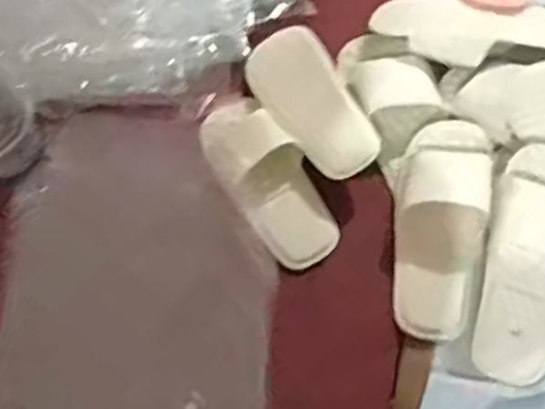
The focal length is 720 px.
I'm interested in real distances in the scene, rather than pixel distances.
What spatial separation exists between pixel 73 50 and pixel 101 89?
2.02 inches

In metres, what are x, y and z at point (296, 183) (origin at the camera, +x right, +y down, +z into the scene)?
(0.027, -0.023, 0.811)

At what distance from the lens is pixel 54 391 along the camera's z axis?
0.763 metres

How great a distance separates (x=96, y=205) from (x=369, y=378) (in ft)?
1.183

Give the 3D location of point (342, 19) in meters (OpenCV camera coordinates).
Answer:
(0.095, -0.253, 0.981)

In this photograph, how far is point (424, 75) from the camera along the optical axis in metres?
0.852

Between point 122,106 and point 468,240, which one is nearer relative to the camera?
point 468,240

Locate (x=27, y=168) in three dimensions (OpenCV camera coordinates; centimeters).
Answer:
(-28.3, -4.2, 84.4)

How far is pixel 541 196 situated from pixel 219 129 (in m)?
0.362

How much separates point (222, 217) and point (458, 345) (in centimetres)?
29.1

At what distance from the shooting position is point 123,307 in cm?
79.9

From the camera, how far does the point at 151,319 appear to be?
799mm

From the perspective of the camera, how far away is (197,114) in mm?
844

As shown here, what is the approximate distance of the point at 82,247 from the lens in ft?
2.662

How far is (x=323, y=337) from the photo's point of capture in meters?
0.782

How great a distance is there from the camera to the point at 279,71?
2.815 feet

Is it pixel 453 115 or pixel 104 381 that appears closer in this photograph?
pixel 104 381

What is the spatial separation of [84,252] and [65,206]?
0.203 ft

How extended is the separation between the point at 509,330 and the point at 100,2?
0.610m

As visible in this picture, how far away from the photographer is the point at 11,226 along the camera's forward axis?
0.833 metres
